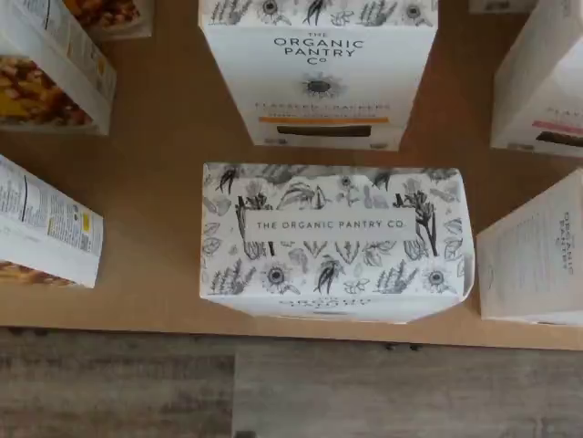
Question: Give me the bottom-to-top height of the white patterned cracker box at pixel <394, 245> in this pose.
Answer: about 7.6 inches

